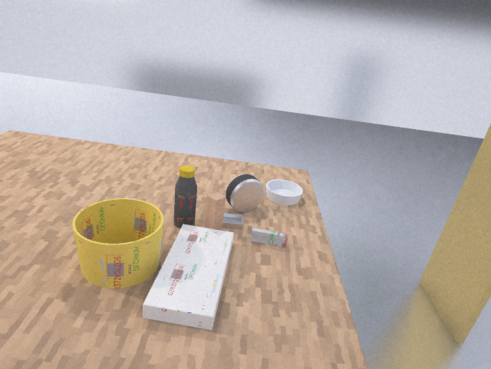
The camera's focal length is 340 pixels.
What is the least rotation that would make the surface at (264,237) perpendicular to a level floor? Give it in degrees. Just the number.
1
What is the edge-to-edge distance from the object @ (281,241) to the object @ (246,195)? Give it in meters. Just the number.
0.090
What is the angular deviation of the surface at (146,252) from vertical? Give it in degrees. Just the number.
3
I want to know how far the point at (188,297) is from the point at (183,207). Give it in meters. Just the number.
0.216
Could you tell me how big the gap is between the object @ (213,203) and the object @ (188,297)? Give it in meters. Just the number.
0.008
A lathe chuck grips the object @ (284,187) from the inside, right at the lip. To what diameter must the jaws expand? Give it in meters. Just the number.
0.086
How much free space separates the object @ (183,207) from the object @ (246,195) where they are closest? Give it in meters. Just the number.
0.082
